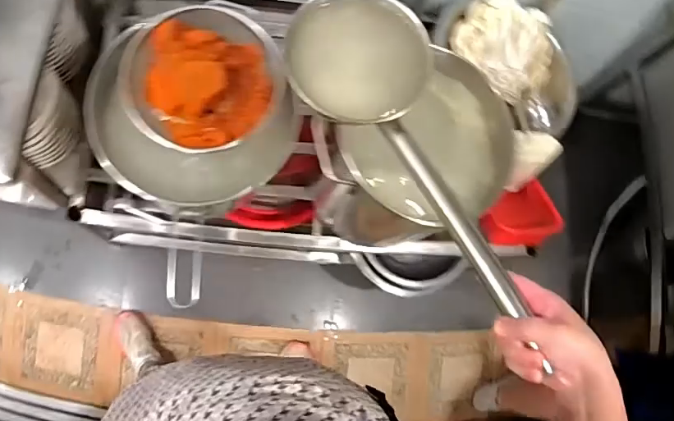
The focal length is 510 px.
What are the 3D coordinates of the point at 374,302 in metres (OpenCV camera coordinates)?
(0.118, 0.283, 1.544)

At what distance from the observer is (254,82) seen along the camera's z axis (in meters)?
0.836

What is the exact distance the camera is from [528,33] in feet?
3.454

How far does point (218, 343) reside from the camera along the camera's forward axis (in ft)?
4.531

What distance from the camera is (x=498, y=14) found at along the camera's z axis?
106.2cm

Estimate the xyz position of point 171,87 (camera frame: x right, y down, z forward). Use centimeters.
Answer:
(-27.2, -20.0, 78.2)

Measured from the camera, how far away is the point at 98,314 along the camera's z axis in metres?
1.295

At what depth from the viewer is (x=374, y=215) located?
1.448 meters

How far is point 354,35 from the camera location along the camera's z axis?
499mm

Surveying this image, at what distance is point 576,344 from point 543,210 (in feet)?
2.398

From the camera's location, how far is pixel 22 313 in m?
1.238

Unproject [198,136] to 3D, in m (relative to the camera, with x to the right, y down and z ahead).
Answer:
(-0.227, -0.120, 0.807)

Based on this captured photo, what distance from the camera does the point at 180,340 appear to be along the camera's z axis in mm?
1361
